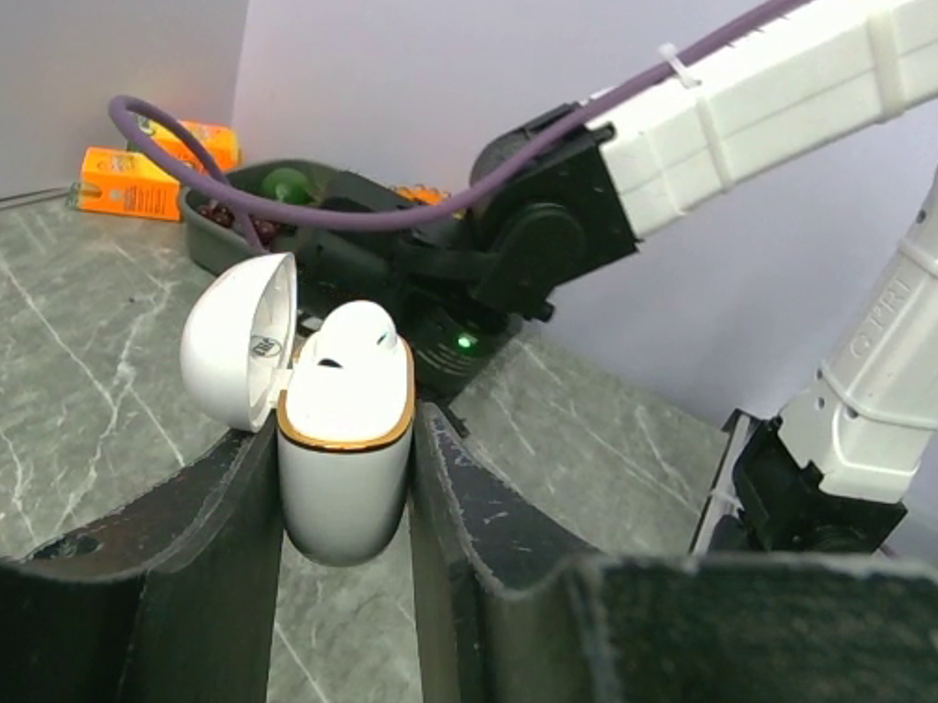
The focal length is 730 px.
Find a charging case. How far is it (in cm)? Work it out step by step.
Position in the image: (344, 398)
Opposite edges: (229, 268), (400, 513)
Span in the image = sqrt((400 - 229)**2 + (513 - 268)**2) = 299 px
Real span ~ 5.2 cm
Depth = focal length * real span / span in the image = 730 * 5.2 / 299 = 12.7 cm
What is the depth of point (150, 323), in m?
0.641
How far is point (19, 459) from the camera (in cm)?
47.9
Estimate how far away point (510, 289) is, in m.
0.330
